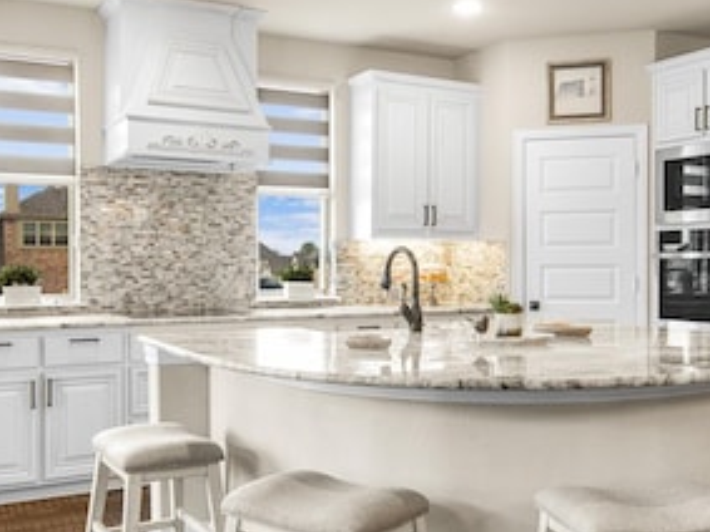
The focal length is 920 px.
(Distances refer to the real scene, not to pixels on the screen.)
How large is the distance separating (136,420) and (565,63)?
140 inches

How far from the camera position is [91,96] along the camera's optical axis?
18.1 ft

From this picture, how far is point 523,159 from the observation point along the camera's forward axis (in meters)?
6.21

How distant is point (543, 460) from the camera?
8.58ft

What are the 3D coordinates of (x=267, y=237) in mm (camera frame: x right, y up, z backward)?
(-586, 193, -6210)

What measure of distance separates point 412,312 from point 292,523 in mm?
1458

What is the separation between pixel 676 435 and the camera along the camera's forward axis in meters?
2.71

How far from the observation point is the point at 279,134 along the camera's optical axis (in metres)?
6.21

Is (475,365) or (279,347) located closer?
(475,365)

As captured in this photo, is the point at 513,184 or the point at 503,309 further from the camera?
the point at 513,184

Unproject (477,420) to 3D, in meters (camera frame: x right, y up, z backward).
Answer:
(0.35, -0.44, -2.61)

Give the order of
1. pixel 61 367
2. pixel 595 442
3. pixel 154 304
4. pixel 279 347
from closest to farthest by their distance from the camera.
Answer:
1. pixel 595 442
2. pixel 279 347
3. pixel 61 367
4. pixel 154 304

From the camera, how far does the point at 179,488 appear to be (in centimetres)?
342

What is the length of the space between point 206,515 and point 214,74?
273 centimetres

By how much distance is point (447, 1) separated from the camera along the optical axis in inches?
209

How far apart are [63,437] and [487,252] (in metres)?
3.23

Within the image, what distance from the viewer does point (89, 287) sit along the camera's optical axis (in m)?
5.52

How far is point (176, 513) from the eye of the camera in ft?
11.1

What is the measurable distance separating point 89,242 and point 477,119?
2.77 meters

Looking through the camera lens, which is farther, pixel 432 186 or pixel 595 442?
pixel 432 186

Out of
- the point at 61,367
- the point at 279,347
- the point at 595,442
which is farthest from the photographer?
the point at 61,367

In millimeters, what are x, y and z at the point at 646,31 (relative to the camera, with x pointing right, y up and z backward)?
(1896, 1524, -5918)

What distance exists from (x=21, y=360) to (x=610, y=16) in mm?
3938
